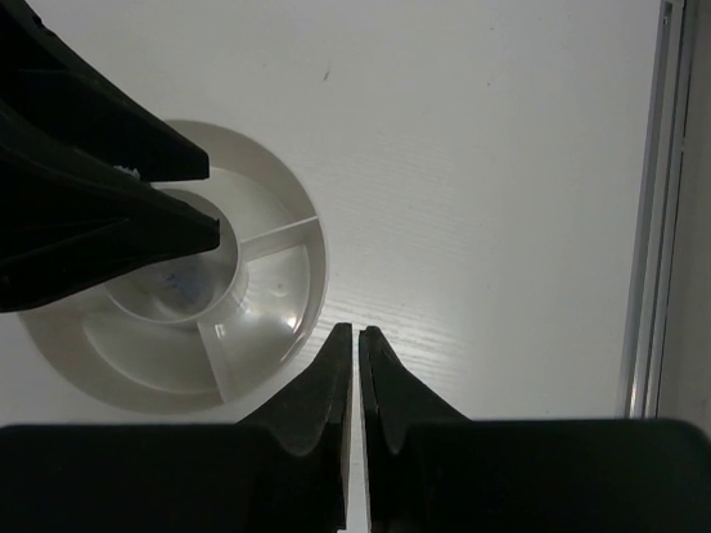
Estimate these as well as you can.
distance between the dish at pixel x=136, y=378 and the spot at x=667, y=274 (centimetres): 42.3
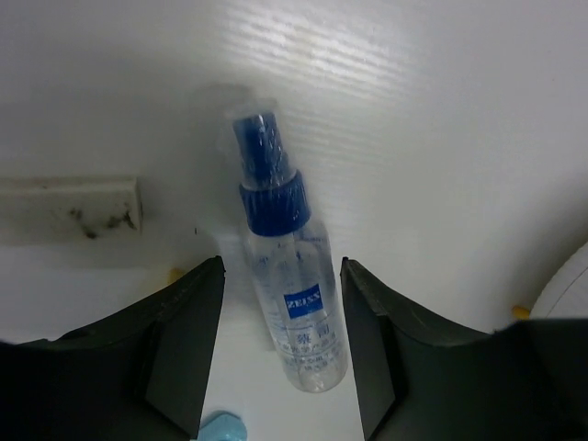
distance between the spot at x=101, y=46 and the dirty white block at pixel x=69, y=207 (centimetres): 5.1
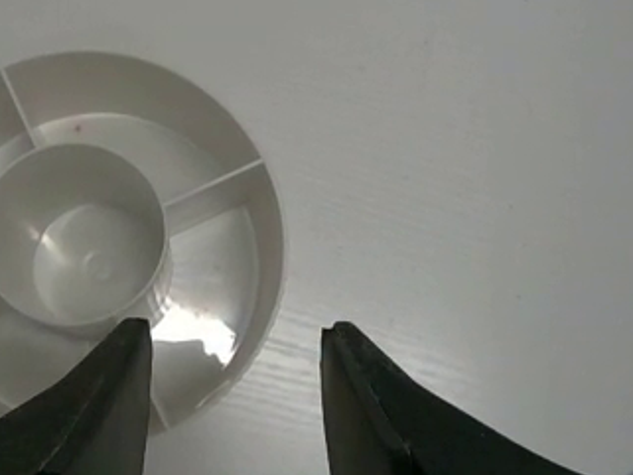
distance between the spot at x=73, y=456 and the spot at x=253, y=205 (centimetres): 22.2
